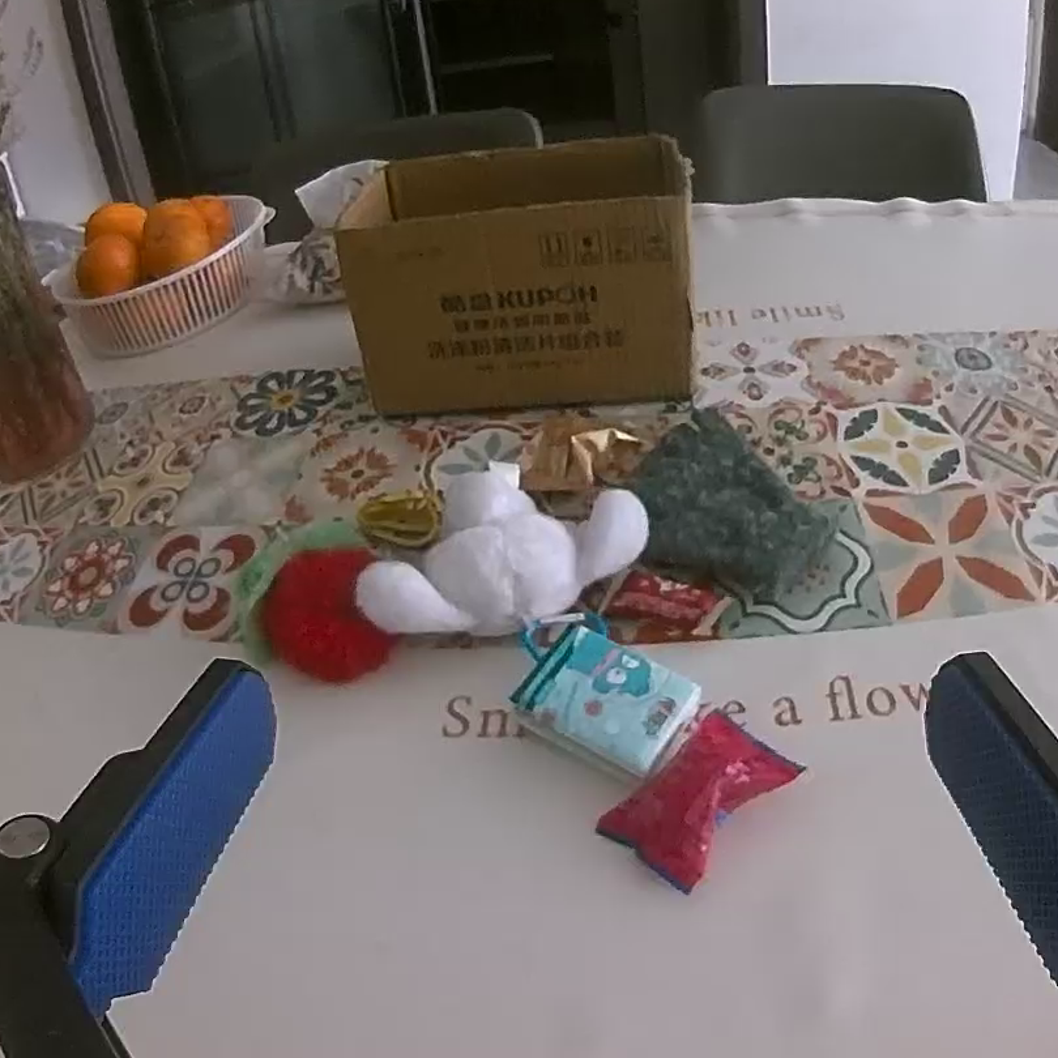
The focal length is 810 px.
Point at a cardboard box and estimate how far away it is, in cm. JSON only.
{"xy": [502, 278], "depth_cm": 50.9}
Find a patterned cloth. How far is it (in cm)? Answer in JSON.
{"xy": [980, 472], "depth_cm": 48.0}
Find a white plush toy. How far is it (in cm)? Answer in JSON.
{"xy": [508, 567], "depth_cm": 38.8}
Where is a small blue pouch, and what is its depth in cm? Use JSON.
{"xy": [596, 696], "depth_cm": 34.4}
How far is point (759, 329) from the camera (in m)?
0.641
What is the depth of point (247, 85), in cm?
164.9
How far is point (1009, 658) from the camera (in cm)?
36.4
